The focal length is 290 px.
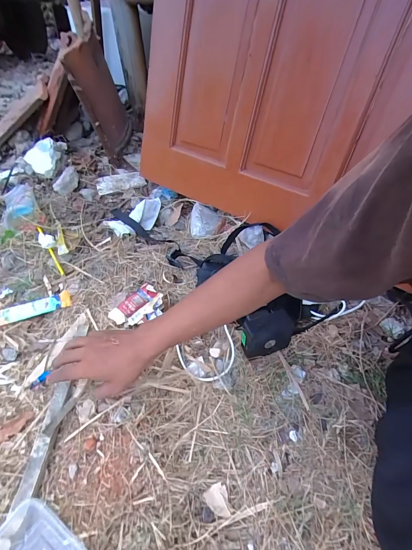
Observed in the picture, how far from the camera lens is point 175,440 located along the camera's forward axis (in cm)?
40.3

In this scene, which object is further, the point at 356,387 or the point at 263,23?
the point at 263,23

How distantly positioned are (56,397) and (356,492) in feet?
1.423

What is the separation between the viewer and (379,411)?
43.2cm

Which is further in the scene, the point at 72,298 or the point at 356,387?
the point at 72,298

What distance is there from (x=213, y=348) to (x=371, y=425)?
26.2cm

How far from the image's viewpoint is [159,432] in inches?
16.12

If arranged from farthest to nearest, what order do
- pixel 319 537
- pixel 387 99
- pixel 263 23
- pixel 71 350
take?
pixel 263 23 → pixel 387 99 → pixel 71 350 → pixel 319 537

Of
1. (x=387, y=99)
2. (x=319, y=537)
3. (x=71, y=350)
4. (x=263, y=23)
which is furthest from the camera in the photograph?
(x=263, y=23)

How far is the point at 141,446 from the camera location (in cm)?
39.4

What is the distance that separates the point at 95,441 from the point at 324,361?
0.377 metres

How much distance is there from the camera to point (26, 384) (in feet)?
1.558

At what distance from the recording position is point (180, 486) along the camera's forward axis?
367 millimetres

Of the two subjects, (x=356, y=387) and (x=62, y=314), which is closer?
(x=356, y=387)

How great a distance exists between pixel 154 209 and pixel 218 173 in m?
0.207

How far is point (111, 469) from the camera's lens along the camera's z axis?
387 millimetres

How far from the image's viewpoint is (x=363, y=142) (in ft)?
1.700

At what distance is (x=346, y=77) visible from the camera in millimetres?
496

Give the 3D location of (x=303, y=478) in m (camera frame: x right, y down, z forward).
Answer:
(0.128, 0.265, 0.375)

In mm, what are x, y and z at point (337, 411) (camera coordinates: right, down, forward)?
(199, 205, 433)

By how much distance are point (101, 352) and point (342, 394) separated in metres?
0.373

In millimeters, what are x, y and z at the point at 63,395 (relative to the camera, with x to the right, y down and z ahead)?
(-219, 186, 443)

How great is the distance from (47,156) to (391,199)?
993 millimetres
